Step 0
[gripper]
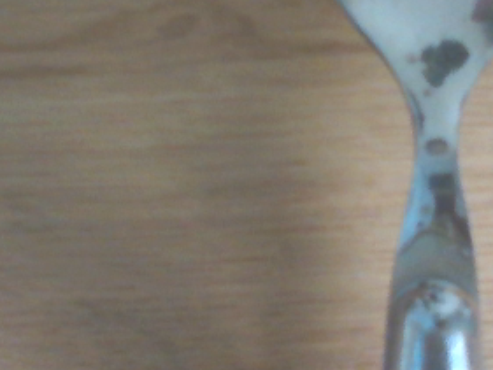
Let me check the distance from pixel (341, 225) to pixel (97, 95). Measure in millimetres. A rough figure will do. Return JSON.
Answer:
{"value_mm": 44}
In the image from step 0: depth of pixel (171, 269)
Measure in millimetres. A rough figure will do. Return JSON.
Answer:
{"value_mm": 170}
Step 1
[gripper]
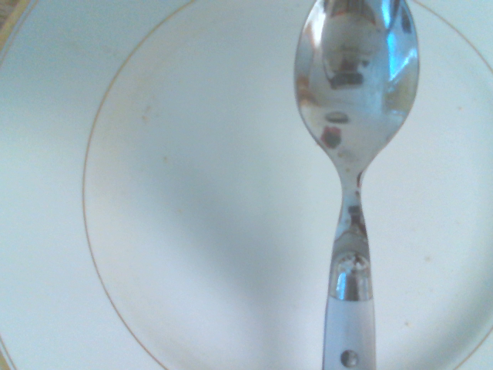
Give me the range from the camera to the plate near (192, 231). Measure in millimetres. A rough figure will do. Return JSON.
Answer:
{"value_mm": 189}
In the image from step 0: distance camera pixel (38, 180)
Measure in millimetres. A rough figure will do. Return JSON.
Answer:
{"value_mm": 166}
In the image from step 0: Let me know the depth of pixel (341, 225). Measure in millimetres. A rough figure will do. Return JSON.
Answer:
{"value_mm": 171}
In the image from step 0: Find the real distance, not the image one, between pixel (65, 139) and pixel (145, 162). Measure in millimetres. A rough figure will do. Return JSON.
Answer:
{"value_mm": 13}
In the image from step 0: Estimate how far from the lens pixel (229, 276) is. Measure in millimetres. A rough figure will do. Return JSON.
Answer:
{"value_mm": 170}
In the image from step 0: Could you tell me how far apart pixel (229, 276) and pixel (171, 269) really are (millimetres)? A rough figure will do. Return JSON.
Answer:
{"value_mm": 9}
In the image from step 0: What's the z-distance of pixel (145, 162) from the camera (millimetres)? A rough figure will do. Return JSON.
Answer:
{"value_mm": 167}
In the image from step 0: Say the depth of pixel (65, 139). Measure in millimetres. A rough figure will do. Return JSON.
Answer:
{"value_mm": 165}
